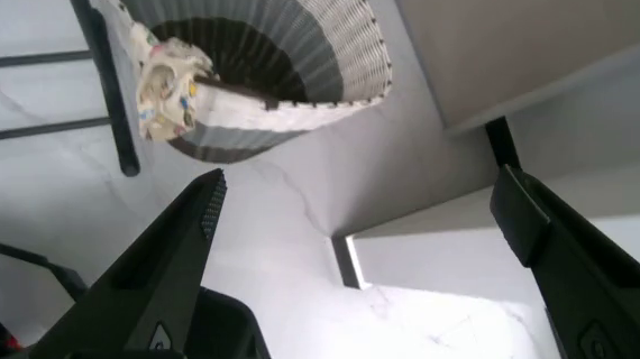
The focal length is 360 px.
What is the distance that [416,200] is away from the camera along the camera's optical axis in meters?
1.221

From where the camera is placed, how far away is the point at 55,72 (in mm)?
845

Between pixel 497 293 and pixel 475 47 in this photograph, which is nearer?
pixel 497 293

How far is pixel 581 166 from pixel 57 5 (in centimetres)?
147.7

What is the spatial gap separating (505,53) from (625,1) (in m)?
0.302

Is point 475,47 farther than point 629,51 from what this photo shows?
Yes

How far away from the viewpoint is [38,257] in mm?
788

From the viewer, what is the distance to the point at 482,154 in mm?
1380

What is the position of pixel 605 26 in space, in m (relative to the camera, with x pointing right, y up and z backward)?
(0.694, 0.372, -0.859)

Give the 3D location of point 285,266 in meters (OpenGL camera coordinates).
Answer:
(-0.093, -0.239, -1.006)

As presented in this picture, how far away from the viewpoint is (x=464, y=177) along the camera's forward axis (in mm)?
1325

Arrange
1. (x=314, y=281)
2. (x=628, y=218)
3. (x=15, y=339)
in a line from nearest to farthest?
(x=628, y=218) < (x=15, y=339) < (x=314, y=281)

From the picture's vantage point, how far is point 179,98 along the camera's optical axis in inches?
20.31

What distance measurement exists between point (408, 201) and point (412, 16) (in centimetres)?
66.5

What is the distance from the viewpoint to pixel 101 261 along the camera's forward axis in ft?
2.726

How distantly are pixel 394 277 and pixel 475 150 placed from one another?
2.486 ft

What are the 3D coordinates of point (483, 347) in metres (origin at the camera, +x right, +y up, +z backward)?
(0.566, -0.580, -1.227)

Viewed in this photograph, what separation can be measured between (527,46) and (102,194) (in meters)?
1.180

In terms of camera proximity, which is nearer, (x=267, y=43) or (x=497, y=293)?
(x=497, y=293)

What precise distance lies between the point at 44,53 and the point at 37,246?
43.2cm

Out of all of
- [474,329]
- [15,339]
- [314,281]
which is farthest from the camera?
[474,329]

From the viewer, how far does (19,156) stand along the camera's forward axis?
798 millimetres

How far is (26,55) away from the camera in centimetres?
82.6
